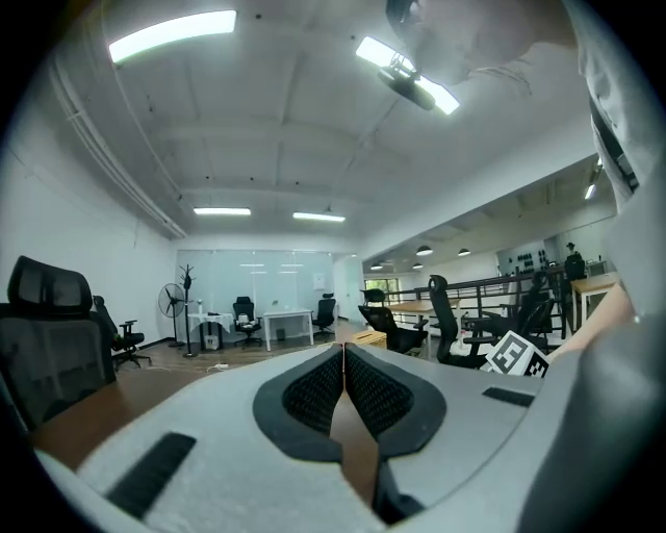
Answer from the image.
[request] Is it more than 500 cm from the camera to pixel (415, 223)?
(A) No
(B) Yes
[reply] (A) No
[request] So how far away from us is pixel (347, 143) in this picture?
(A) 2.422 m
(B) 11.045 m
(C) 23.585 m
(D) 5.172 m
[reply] (A) 2.422 m
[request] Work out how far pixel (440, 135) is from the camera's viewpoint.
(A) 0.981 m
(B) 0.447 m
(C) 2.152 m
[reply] (C) 2.152 m
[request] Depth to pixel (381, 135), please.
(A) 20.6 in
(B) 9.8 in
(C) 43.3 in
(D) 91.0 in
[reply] (D) 91.0 in
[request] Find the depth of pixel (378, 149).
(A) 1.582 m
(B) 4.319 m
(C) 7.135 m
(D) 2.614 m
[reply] (D) 2.614 m
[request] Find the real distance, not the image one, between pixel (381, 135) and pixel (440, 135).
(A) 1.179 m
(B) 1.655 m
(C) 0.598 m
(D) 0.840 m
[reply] (A) 1.179 m
